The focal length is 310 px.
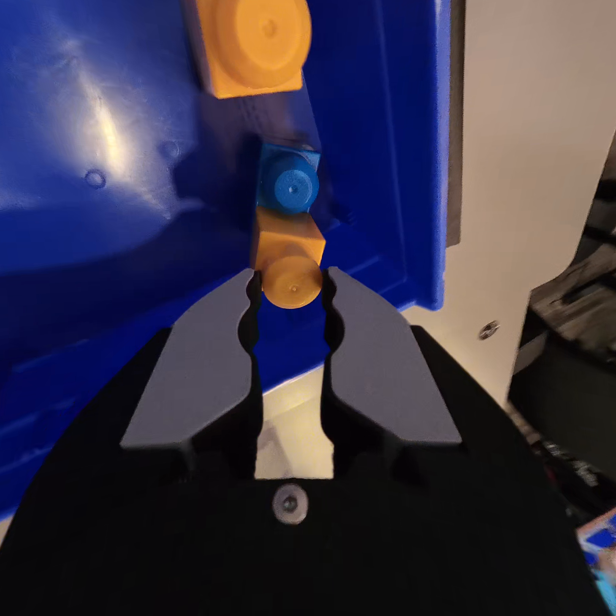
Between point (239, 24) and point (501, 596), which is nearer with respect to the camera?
point (501, 596)

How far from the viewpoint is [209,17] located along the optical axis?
3.32 inches

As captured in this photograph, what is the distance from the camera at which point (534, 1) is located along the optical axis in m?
0.19

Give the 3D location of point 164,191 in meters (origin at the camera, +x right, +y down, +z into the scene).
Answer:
(-0.087, -0.071, 0.178)

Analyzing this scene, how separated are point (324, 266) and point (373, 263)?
3.2 centimetres

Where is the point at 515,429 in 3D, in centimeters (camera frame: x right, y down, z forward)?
(4.4, 2.6, 7.0)

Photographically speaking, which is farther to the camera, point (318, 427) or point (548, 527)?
point (318, 427)

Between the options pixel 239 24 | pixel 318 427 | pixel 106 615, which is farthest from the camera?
pixel 318 427

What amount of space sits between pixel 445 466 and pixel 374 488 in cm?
1.7

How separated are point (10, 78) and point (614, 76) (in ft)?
1.31

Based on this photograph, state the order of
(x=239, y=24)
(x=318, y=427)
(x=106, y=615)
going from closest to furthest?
(x=106, y=615) → (x=239, y=24) → (x=318, y=427)

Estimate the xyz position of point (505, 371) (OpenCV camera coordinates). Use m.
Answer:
(0.344, 0.108, 0.561)

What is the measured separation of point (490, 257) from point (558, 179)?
0.09 meters

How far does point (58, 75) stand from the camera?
0.13 m

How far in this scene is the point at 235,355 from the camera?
0.08 metres

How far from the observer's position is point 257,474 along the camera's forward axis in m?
0.46

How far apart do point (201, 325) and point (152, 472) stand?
0.04m

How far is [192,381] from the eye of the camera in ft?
0.25

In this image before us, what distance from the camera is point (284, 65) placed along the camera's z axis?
8.4 centimetres

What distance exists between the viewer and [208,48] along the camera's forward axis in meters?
0.09

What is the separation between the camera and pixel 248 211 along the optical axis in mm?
203

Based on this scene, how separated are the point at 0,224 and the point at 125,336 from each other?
9.4 cm
